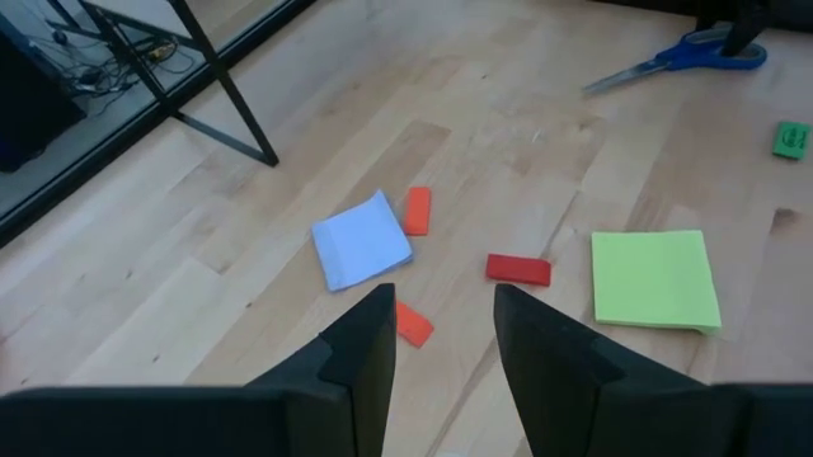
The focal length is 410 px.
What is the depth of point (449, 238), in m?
0.357
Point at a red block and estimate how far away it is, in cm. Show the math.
Location: (524, 271)
Endpoints: (486, 265), (551, 273)
Size in pixels = √((551 - 486)² + (273 - 265)²) = 65 px
Physical size ≈ 4.9 cm
Depth = focal length · physical size / size in pixels = 410 · 4.9 / 65 = 30.9 cm
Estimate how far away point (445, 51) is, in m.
0.513
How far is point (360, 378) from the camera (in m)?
0.065
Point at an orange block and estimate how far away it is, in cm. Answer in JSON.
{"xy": [419, 198], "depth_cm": 37.9}
